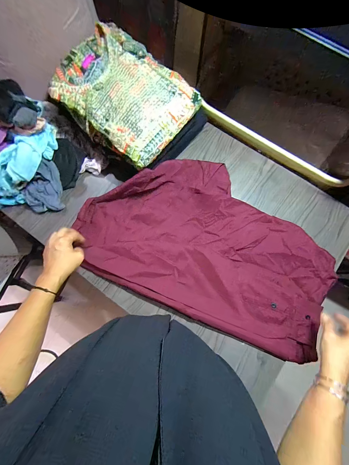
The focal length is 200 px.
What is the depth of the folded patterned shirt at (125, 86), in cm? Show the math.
Edges: (70, 50), (174, 138)
Actual size ≈ 33.0 cm
Apparent size = √((174 - 70)² + (138 - 50)²) = 136 px
Depth = focal length · actual size / apparent size = 200 · 33.0 / 136 = 48.5 cm
